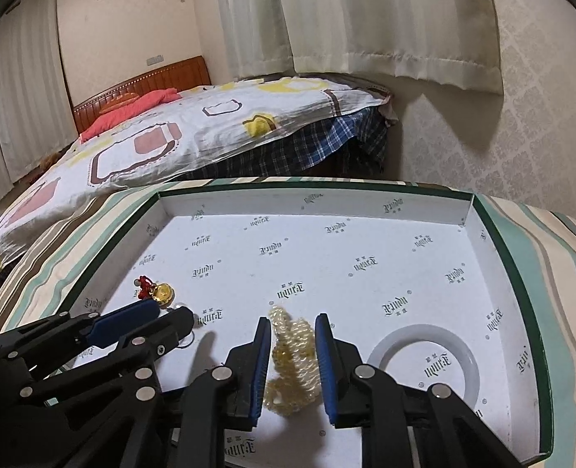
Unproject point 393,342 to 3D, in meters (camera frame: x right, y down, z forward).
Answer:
(0.060, 0.060, 0.126)

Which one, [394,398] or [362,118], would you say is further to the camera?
[362,118]

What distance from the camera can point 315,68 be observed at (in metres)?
0.836

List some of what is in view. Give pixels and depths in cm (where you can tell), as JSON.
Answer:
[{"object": "wooden headboard", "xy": [142, 78], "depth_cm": 179.1}, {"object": "floppy cream pearl strand", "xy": [293, 371]}, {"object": "bed", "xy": [200, 119], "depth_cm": 62.7}]

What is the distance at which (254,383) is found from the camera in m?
0.070

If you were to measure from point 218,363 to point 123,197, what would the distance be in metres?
0.369

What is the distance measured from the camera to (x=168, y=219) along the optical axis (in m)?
0.273

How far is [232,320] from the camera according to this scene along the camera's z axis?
158 mm

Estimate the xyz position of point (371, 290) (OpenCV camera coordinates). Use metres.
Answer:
(0.057, 0.037, 0.162)

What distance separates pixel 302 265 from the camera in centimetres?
18.9

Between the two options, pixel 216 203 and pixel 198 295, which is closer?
pixel 198 295

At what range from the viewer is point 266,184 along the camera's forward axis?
0.756ft

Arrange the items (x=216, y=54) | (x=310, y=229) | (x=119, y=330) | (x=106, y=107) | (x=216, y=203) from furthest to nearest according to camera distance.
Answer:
(x=216, y=54) > (x=106, y=107) > (x=216, y=203) > (x=310, y=229) > (x=119, y=330)

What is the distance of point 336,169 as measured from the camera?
0.824 meters

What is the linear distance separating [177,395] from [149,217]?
0.232m

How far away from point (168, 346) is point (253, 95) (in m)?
0.801

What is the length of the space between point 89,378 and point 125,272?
0.572 ft

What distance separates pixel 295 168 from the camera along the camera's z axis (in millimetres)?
707
